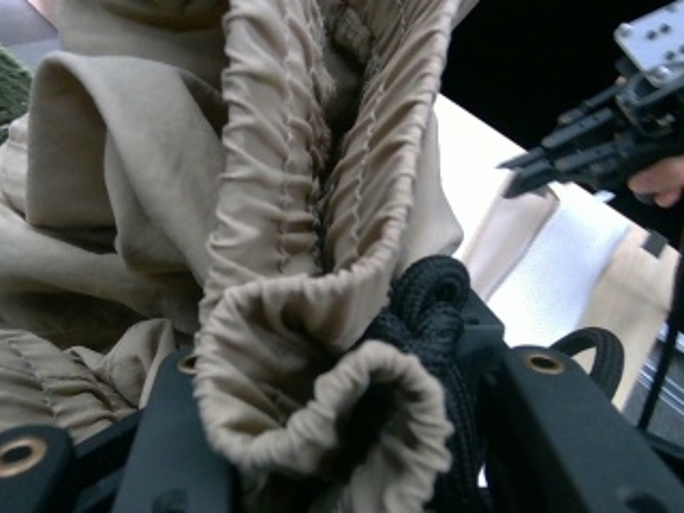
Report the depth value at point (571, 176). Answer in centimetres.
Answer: 37.2
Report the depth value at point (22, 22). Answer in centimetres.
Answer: 50.6
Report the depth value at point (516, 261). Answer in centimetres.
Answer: 48.6
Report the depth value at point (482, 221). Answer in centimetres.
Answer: 51.3
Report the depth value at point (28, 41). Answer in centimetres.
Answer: 48.7
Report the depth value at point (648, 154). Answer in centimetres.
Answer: 33.8
